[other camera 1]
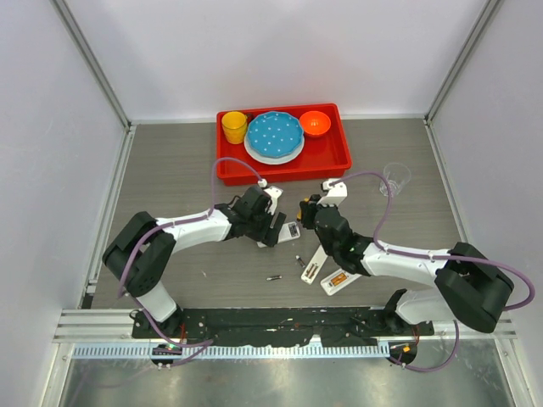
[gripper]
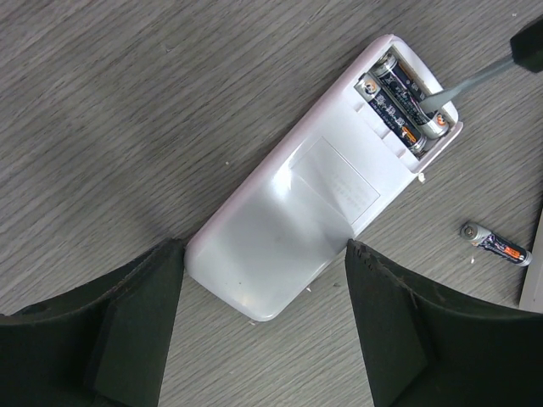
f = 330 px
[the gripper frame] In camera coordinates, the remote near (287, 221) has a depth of 5.6 inches.
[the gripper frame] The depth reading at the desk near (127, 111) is 5.3 inches.
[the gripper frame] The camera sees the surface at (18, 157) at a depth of 5.2 inches.
